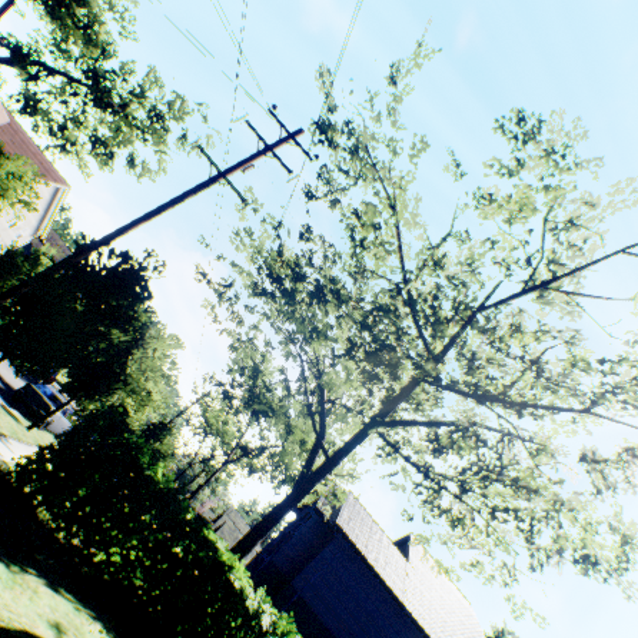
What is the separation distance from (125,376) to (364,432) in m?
10.6

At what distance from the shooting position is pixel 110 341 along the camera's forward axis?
13.0 m

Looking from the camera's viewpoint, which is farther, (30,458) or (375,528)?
(375,528)

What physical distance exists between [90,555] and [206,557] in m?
2.99

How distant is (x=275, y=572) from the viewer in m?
20.4

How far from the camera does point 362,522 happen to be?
23381mm

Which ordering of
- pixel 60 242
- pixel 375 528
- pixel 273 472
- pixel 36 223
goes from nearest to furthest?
1. pixel 375 528
2. pixel 273 472
3. pixel 36 223
4. pixel 60 242

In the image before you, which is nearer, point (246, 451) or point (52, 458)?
point (52, 458)

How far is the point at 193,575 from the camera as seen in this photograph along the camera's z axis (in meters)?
10.7

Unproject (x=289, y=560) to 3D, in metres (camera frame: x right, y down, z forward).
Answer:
(-1.42, 11.67, 20.81)

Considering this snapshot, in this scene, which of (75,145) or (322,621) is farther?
(75,145)

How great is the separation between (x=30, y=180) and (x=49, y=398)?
1081 cm

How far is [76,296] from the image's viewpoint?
12.8 metres

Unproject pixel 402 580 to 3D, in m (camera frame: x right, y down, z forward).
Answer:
(4.30, 13.50, 22.41)

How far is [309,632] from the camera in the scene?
19.4 meters

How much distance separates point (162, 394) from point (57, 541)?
1752 centimetres

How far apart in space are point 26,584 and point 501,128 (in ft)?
39.5

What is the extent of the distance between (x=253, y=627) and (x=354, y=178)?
38.9 ft

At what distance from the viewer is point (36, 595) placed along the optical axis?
7.14 metres

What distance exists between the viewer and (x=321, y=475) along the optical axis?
44.6 ft

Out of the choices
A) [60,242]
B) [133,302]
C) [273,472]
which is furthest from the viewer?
[60,242]

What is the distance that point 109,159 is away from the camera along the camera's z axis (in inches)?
1023

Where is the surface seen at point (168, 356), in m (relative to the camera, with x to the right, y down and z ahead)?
(-6.99, 1.83, 20.69)
